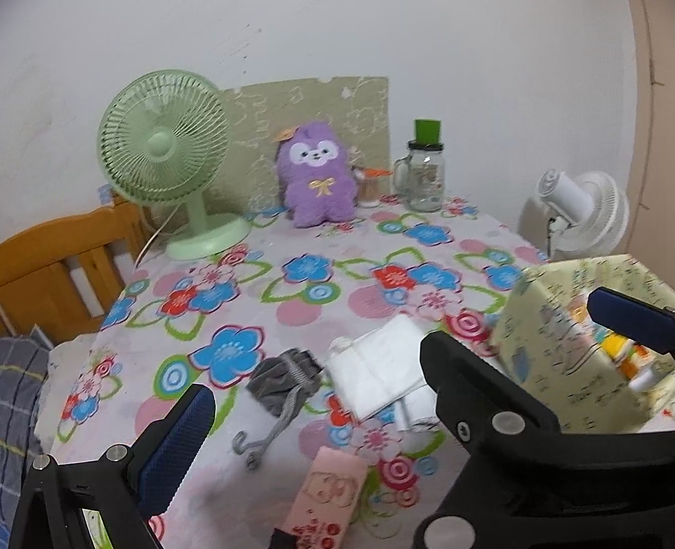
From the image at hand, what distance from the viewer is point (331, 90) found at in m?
0.579

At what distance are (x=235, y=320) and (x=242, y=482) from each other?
201 millimetres

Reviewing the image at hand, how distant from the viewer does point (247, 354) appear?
304 mm

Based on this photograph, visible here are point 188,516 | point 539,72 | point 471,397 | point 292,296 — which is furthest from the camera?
point 539,72

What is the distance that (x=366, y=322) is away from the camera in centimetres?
33.6

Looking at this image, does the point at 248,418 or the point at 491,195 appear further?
the point at 491,195

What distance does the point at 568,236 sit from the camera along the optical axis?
67.9 centimetres

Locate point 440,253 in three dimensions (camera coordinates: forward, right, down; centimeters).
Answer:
(45.7, 15.5, -3.4)

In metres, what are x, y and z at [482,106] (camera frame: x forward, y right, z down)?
(0.646, 0.359, -0.431)

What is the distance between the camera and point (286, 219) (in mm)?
619

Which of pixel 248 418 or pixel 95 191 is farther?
pixel 95 191

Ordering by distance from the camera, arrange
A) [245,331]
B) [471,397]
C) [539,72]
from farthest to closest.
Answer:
[539,72] → [245,331] → [471,397]

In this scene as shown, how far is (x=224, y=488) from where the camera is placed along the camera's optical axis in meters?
0.181

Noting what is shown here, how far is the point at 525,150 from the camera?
0.724 metres

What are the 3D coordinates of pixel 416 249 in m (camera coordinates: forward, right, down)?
(0.473, 0.122, -0.040)

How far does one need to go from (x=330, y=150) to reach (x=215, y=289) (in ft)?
1.111

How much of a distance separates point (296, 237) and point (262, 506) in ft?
1.409

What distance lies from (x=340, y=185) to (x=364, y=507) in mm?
507

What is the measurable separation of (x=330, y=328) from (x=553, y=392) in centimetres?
23.0

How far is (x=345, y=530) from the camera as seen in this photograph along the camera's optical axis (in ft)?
0.490

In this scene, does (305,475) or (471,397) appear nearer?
(471,397)

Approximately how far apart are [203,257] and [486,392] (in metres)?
0.517

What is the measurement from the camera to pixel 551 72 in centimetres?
60.3
